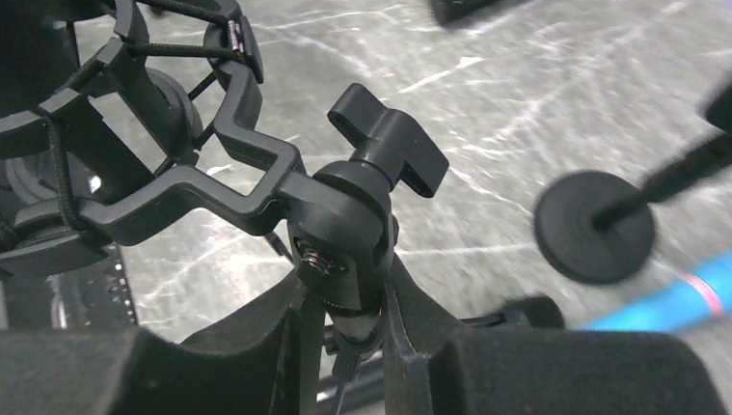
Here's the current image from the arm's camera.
How far is the round-based desk stand located at (594, 229) to the elastic cradle located at (194, 185)? Approximately 384mm.
what is distance between the spot at (174, 300) and the spot at (567, 33) Approximately 504mm.
From the camera, how far is the elastic cradle located at (194, 185)? Approximately 81mm.
